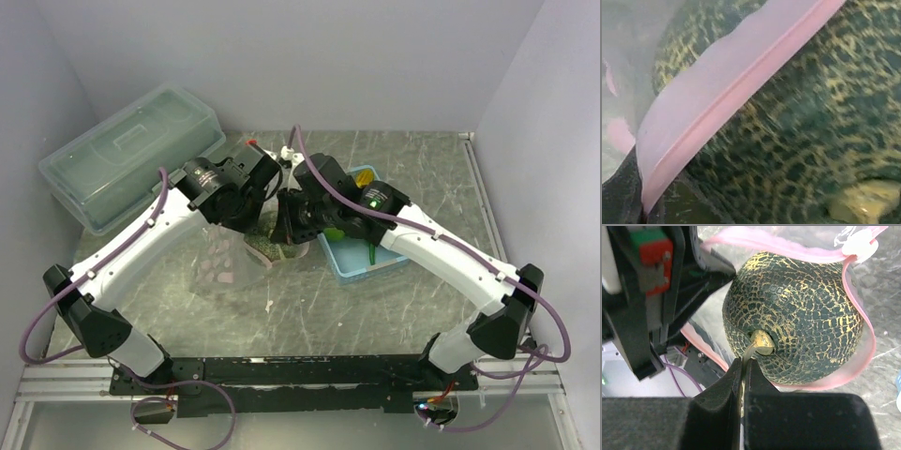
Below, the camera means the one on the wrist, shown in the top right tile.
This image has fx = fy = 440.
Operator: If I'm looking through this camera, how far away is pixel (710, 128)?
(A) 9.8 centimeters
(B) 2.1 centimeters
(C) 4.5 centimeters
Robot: (A) 9.8 centimeters
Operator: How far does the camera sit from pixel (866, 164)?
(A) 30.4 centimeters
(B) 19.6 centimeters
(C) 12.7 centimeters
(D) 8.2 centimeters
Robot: (C) 12.7 centimeters
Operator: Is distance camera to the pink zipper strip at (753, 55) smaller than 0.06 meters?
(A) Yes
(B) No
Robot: (B) No
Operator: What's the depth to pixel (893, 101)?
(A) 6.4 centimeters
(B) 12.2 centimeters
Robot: (B) 12.2 centimeters
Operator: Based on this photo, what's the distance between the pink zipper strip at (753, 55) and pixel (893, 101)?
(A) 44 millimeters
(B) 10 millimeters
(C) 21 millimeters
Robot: (A) 44 millimeters
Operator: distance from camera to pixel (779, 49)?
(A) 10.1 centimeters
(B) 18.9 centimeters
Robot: (A) 10.1 centimeters
